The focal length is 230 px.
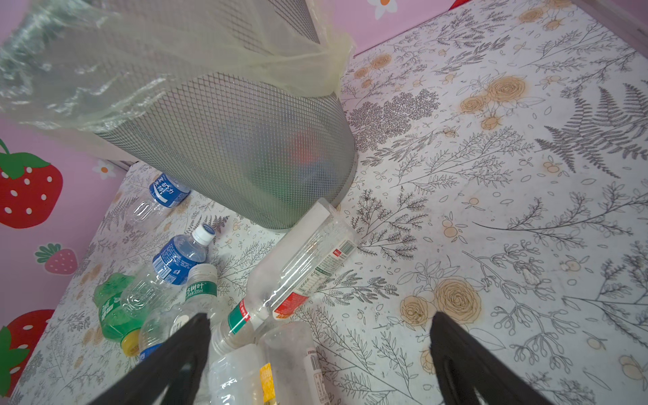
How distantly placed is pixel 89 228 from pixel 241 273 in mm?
662

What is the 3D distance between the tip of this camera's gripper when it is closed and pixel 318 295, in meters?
0.200

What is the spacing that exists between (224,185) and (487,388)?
225 mm

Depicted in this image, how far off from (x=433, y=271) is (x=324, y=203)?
136 mm

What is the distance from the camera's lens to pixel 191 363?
0.270ft

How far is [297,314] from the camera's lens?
0.285m

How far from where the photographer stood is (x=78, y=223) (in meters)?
0.666

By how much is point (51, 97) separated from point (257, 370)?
0.827 feet

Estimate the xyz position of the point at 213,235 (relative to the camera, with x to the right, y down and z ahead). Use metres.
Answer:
(-0.181, 0.059, 0.385)

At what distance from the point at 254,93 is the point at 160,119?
0.220 feet

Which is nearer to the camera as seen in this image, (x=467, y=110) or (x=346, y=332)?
(x=346, y=332)

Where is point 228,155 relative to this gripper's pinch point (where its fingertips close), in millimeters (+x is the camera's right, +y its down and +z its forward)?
(-79, -85, 104)

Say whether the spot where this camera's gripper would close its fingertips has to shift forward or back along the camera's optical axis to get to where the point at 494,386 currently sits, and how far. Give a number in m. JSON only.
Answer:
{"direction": "back", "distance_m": 0.033}

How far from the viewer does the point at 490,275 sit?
21.7 centimetres

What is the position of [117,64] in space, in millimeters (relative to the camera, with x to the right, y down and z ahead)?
(-112, -69, 125)

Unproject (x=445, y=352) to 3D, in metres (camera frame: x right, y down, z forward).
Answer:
(0.046, 0.053, 0.083)

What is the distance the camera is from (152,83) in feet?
0.450

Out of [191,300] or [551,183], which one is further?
[191,300]

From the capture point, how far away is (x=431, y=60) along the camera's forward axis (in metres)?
0.385

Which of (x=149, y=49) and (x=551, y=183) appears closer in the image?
(x=149, y=49)

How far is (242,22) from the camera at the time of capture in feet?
0.449

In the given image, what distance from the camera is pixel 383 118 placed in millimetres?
372

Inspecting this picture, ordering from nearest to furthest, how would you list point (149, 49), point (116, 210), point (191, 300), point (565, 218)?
point (149, 49), point (565, 218), point (191, 300), point (116, 210)

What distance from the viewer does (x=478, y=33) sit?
0.368 metres

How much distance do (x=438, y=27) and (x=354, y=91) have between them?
18.3 cm

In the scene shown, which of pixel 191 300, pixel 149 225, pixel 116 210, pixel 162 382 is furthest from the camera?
pixel 116 210

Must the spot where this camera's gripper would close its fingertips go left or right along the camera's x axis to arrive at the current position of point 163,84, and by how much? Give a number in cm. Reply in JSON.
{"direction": "left", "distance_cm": 9.6}
